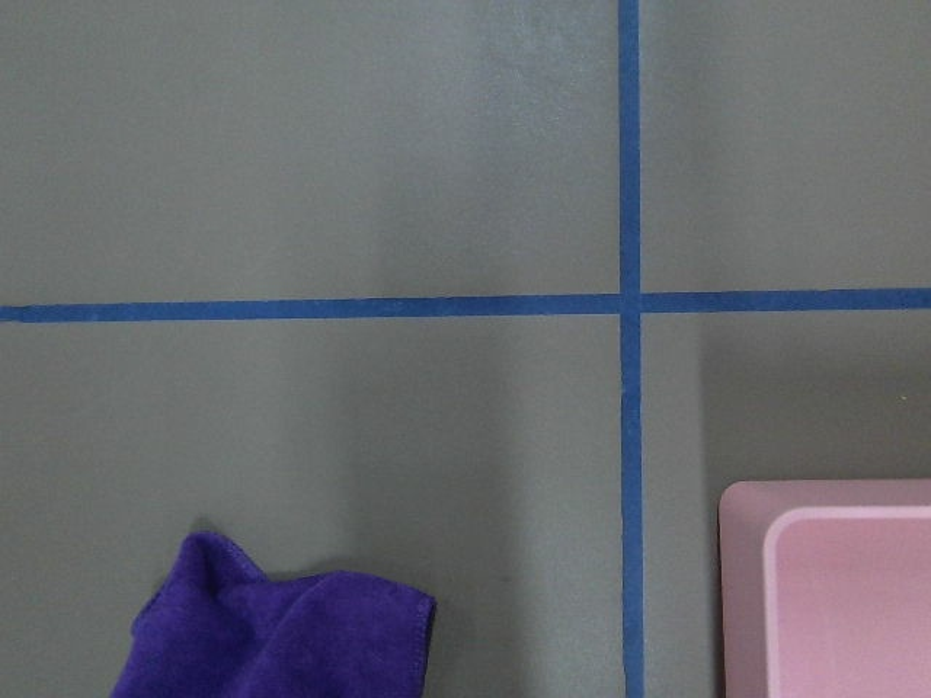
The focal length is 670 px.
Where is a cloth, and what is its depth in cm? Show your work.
Position in the image: (224, 631)
Edges: (140, 615), (431, 615)
Size in the image = 431 − 140 = 291 px
Real size ≈ 14.3 cm
Distance = focal length × real size ÷ size in the image = 670 × 14.3 ÷ 291 = 32.9 cm
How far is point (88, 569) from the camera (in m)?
0.369
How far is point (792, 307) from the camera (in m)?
0.325
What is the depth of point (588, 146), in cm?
33.8
